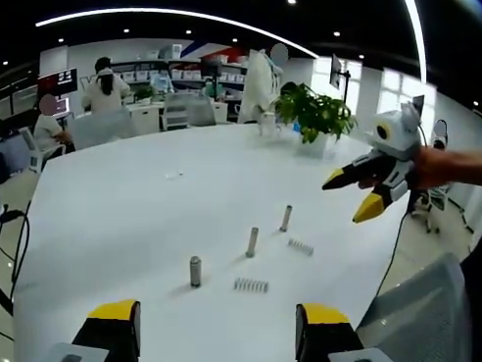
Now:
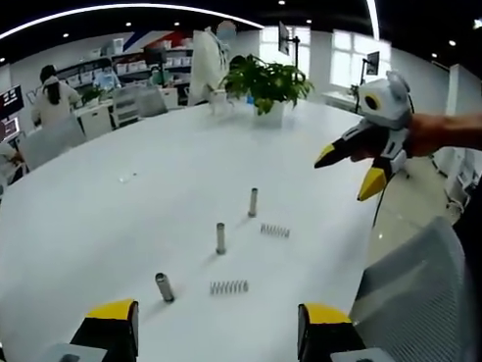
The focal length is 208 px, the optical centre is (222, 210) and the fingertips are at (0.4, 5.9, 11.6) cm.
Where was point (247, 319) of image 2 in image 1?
[262, 316]
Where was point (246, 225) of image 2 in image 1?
[276, 237]
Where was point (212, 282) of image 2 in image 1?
[236, 277]
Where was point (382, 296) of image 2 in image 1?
[387, 322]
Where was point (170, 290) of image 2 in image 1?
[199, 276]
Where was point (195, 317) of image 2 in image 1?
[216, 305]
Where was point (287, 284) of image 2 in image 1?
[303, 294]
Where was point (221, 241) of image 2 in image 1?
[252, 246]
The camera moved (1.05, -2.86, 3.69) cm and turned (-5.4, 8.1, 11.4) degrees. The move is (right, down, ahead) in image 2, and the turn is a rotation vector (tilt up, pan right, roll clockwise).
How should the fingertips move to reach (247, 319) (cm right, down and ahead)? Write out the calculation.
In image 1: (262, 316)
Lens distortion: noticeable, but triangulation still works here
Without the rotation = (262, 316) rotated by (5.4, -8.1, -11.4) degrees = (248, 284)
Shift in y = 284 - 319 = -35 px
Pixels from centre = 284 - 210 = 74 px
Depth = (focal length * move down - pixels from centre * move ahead) / shift = (208 * (-2.86) - 74 * 3.69) / (-35) = (-594.88 - 273.06) / (-35) = -867.94 / (-35) = 24.8 cm
Right of the camera ~ 3.3 cm
Down from the camera ~ 14.5 cm
Offset = (right, down, depth) - fingertips = (3.3, 14.5, 24.8) - (0.4, 5.9, 11.6) = (2.9, 8.6, 13.2) cm
Would closing now pinch that exact spot? no
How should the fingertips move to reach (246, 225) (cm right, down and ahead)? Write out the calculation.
In image 1: (276, 237)
Lens distortion: small
Without the rotation = (276, 237) rotated by (5.4, -8.1, -11.4) degrees = (248, 209)
Shift in y = 209 - 225 = -16 px
Pixels from centre = 209 - 210 = -1 px
Depth = (focal length * move down - pixels from centre * move ahead) / shift = (208 * (-2.86) - (-1) * 3.69) / (-16) = (-594.88 - (-3.69)) / (-16) = -591.19 / (-16) = 36.9 cm
Right of the camera = (x - centre x) * depth / focal length = (246 - 222) * 36.9 / 208 = 4.3 cm
Down from the camera = (y - centre y) * depth / focal length = (225 - 210) * 36.9 / 208 = 2.7 cm
Offset = (right, down, depth) - fingertips = (4.3, 2.7, 36.9) - (0.4, 5.9, 11.6) = (3.9, -3.2, 25.3) cm
Would closing now pinch that exact spot? no
